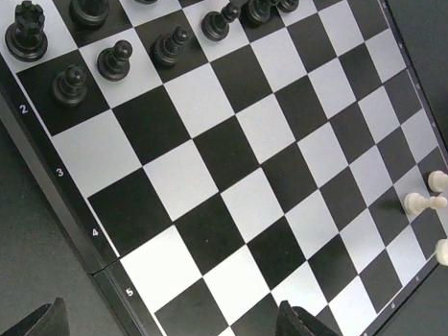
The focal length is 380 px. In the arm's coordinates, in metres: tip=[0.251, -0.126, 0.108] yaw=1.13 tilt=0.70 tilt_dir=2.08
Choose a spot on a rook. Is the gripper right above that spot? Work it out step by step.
Rook: at (26, 32)
Spot straight below the gripper: (87, 282)
Offset right in the image ≈ -0.035 m
Offset up in the image ≈ 0.102 m
Image right, in the arm's axes = (cos(yaw), sin(yaw)) = (cos(1.13), sin(1.13)) = (0.427, 0.904)
Image up, in the arm's axes = (-sin(yaw), cos(yaw)) = (-0.904, 0.427)
Move = offset right × image right + offset up × image up = -0.035 × (0.427, 0.904) + 0.102 × (-0.904, 0.427) = (-0.107, 0.012) m
Target = tip + move = (0.251, -0.126) + (-0.107, 0.012) = (0.144, -0.114) m
Length of the move = √((-0.107)² + 0.012²) = 0.108 m
Lined up (within 0.02 m)? 0.108 ≥ 0.02, so no
